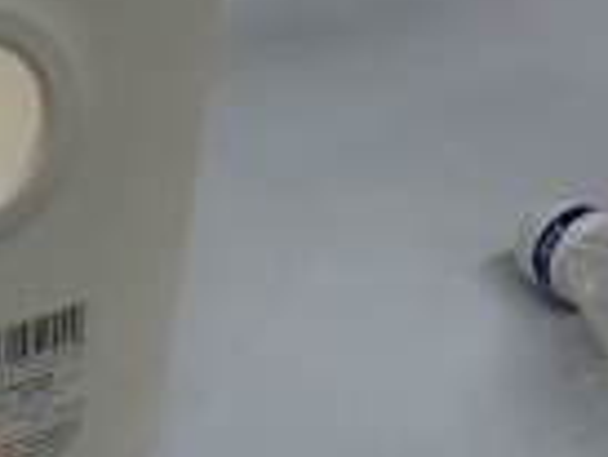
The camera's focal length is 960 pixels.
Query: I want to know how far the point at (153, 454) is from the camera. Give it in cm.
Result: The point at (153, 454) sits about 20.8 cm away.
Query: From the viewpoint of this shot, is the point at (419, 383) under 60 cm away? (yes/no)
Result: Yes
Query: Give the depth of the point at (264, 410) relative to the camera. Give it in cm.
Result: 22.6 cm or so.
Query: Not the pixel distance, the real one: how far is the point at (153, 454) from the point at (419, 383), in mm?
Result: They're about 70 mm apart.
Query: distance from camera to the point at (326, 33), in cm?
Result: Approximately 42.7 cm.
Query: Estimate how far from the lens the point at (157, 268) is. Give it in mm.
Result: 164 mm.
